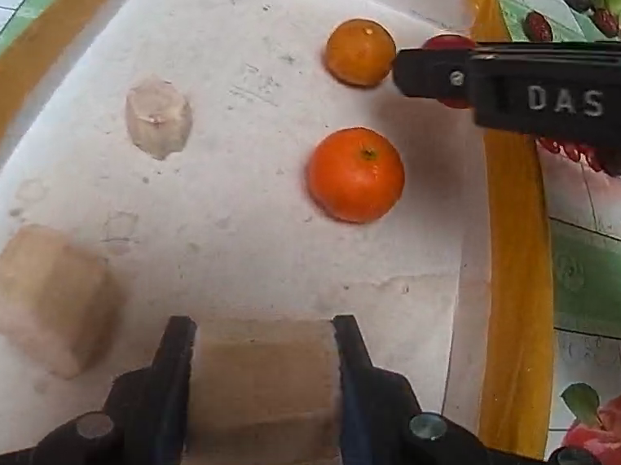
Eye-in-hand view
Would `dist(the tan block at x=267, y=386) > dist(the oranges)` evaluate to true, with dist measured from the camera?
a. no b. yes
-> a
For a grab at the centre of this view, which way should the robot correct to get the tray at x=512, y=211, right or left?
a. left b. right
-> b
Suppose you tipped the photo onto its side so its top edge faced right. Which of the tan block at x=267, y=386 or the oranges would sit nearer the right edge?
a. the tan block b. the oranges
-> b
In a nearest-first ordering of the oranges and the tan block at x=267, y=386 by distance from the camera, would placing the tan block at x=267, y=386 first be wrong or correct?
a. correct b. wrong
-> a
